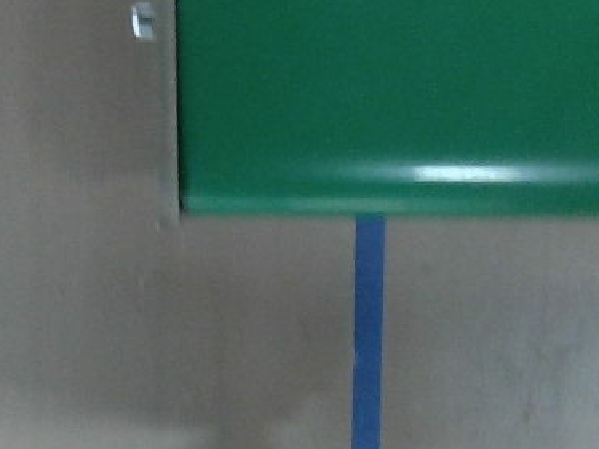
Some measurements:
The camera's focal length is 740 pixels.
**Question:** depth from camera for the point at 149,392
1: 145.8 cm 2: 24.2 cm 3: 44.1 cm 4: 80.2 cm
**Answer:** 2

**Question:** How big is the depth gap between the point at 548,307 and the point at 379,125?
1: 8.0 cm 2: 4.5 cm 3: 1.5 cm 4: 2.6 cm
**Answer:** 1

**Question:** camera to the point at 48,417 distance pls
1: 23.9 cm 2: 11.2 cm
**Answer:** 1

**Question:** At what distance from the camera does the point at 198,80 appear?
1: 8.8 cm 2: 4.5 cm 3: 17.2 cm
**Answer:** 3

